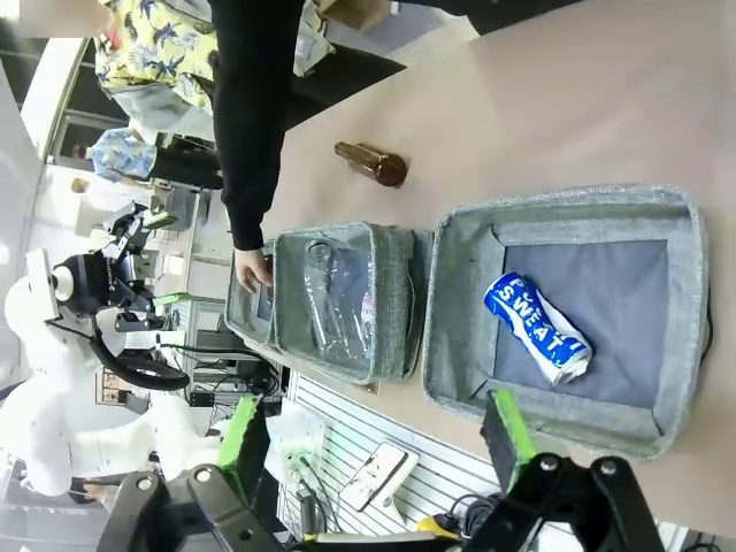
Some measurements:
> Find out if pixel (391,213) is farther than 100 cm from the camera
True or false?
false
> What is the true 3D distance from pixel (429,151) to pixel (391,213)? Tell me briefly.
Just about 12.0 cm.
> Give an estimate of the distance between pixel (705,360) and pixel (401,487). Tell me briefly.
roughly 62.3 cm
